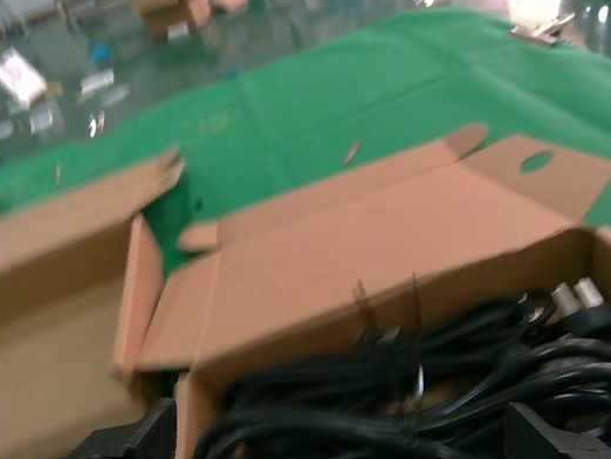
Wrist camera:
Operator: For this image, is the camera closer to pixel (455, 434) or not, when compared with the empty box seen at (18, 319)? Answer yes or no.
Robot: yes
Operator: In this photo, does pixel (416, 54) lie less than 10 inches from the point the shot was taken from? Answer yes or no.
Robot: no
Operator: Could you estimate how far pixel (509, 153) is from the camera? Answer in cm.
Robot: approximately 36 centimeters
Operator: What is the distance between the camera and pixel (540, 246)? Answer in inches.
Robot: approximately 10 inches
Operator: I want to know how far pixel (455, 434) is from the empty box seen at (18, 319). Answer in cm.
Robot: approximately 41 centimeters
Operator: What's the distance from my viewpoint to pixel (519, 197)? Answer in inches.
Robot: approximately 12 inches
